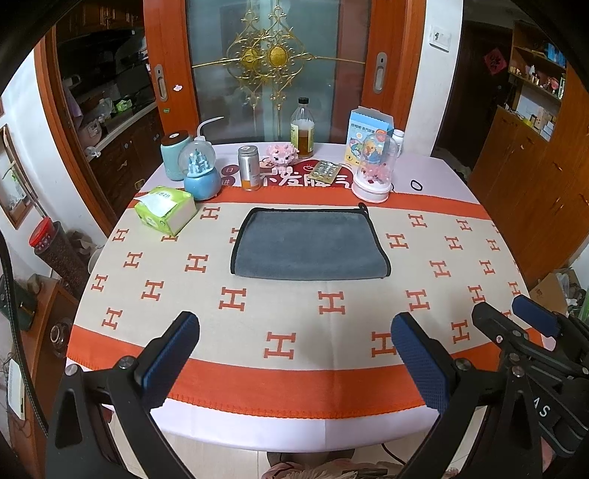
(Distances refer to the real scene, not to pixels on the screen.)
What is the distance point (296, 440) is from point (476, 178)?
258.0 centimetres

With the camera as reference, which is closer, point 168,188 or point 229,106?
point 168,188

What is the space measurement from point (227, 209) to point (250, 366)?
366mm

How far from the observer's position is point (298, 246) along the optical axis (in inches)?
17.96

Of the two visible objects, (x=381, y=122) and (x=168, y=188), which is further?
(x=381, y=122)

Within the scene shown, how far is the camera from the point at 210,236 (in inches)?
18.97

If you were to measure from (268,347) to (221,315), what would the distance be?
0.098m

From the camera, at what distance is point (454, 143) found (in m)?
2.486

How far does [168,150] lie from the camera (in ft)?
1.809

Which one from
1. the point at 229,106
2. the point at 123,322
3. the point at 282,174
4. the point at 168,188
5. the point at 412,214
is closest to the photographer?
the point at 123,322

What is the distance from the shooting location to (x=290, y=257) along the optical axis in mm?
434

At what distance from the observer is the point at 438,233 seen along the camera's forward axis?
1.655 ft

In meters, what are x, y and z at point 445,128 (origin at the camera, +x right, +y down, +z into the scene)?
(2.255, -1.691, 2.586)

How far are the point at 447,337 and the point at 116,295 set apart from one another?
0.669m

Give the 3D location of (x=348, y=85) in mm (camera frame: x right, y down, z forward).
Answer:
(193, -555, 672)

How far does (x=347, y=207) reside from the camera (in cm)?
55.2

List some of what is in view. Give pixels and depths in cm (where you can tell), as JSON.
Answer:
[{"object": "grey towel", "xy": [309, 244], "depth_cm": 46.1}, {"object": "green tissue pack", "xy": [166, 209], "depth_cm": 44.8}, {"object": "oil bottle", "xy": [302, 129], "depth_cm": 63.1}, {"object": "black hair tie", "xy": [417, 185]}, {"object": "blue snow globe", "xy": [201, 175], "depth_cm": 51.9}, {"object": "domed toy", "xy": [374, 168], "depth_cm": 51.6}]

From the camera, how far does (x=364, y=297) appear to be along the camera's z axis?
391 mm
